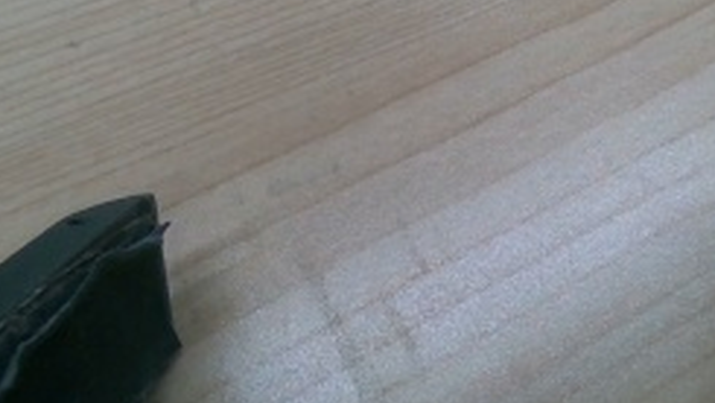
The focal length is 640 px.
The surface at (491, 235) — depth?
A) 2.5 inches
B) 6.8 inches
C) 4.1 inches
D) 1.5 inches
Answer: C)
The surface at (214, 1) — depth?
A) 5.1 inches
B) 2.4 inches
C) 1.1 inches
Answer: A)
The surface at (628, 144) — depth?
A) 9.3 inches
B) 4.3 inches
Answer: B)
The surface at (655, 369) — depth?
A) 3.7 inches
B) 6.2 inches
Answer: A)
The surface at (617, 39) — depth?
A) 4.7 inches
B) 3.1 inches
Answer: A)
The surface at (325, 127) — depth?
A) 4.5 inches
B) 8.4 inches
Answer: A)
